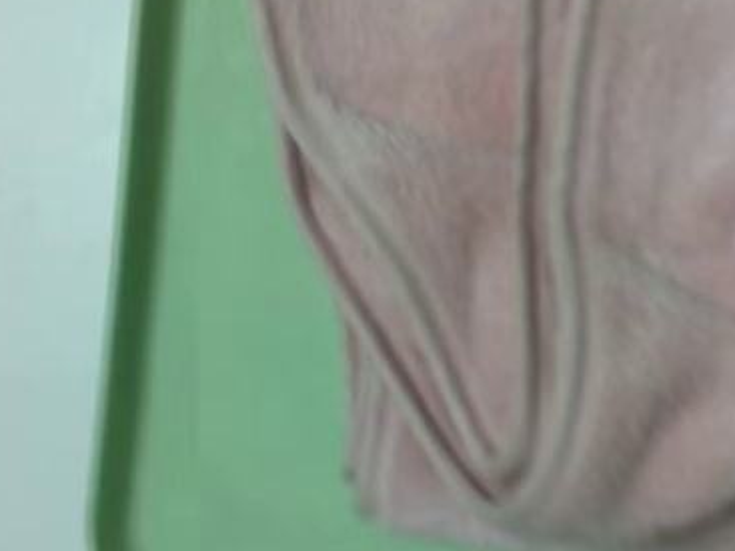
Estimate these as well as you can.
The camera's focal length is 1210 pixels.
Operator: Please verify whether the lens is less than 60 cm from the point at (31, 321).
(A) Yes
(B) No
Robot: (A)
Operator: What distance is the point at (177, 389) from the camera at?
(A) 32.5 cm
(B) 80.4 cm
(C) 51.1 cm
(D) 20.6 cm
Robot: (A)
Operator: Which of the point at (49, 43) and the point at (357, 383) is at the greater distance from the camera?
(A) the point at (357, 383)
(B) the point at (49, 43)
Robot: (B)
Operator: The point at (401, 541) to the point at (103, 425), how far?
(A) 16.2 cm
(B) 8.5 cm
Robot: (B)
